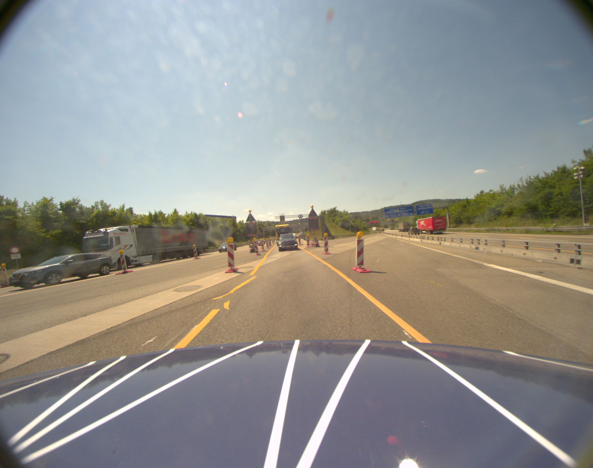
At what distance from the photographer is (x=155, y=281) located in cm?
948

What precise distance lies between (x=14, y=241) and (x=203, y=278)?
145 ft

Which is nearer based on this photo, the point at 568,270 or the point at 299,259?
the point at 568,270

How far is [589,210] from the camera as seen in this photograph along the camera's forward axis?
92.1ft

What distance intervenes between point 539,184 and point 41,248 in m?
83.4

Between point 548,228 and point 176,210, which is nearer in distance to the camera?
point 548,228

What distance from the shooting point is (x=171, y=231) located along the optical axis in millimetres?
25220

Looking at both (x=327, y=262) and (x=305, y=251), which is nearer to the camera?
(x=327, y=262)

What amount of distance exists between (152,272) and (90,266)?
15.0ft

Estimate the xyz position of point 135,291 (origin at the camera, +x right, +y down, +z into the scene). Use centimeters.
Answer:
(-590, 201, 756)

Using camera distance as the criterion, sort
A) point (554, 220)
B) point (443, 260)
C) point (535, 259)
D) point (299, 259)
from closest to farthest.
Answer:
point (535, 259)
point (443, 260)
point (299, 259)
point (554, 220)

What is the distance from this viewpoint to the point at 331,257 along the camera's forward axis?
1414 cm

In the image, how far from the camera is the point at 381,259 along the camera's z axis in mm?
12661

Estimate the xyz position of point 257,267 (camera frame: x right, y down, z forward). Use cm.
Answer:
(-209, 164, 1092)

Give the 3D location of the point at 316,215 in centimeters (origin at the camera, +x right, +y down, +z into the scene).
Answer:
(226, -242, 2463)

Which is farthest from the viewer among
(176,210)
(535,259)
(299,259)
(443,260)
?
(176,210)

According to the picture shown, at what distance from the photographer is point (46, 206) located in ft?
118

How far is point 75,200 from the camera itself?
130 feet

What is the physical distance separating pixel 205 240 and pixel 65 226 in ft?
90.1

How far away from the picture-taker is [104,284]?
10417 mm

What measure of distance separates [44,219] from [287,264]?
163 ft

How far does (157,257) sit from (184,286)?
60.8 ft

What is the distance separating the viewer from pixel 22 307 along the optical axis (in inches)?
273
